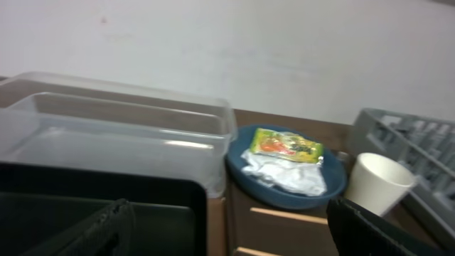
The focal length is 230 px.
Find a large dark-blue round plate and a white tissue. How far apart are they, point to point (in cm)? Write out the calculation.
Large dark-blue round plate: pixel (286, 200), depth ≈ 31.4 cm
White tissue: pixel (297, 176), depth ≈ 38.5 cm
Offset in the image plane ≈ 3.9 cm
Depth offset = 38.5 - 31.4 = 7.1 cm
Total distance = sqrt(offset in the image plane^2 + depth offset^2) = sqrt(3.9^2 + 7.1^2) = 8.1 cm
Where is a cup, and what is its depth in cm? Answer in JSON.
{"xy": [381, 180], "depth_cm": 31.8}
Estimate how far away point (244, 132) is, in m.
0.453
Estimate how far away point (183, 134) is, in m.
0.290
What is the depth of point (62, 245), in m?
0.059
